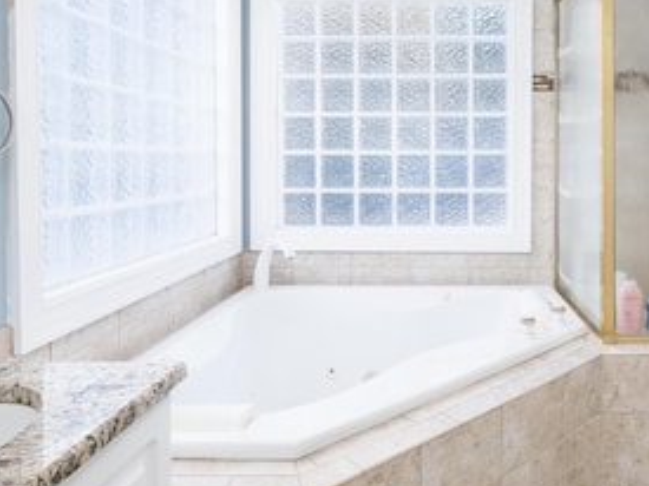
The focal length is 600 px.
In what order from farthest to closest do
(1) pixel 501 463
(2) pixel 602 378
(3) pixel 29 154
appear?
(2) pixel 602 378
(1) pixel 501 463
(3) pixel 29 154

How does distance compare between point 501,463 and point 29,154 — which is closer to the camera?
point 29,154

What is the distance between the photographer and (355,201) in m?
2.97

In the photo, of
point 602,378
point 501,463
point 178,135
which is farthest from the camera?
point 178,135

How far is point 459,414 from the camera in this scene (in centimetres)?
166

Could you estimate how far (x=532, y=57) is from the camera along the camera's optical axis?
8.81 feet

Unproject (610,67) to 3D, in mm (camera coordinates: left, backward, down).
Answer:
(-1024, -1978, -628)

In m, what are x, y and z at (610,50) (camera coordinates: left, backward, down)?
(-1.02, -1.97, -0.69)

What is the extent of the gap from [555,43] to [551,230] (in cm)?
90

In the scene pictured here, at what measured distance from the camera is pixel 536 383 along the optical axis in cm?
185

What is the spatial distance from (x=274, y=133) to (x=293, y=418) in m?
1.70

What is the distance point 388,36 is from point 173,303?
5.14 ft

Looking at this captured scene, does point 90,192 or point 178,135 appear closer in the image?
point 90,192

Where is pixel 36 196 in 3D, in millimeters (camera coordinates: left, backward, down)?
(660, -1492, -122)

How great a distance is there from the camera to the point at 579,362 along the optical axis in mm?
1999

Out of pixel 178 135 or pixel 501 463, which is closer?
pixel 501 463

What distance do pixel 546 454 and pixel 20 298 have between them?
1.51 m

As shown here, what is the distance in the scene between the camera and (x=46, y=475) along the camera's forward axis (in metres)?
0.78

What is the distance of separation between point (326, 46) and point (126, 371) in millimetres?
2148

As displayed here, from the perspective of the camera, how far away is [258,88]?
2.88 meters

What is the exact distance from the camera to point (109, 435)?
3.02 ft

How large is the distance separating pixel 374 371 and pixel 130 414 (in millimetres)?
1799

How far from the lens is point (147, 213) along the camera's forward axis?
2.27 meters
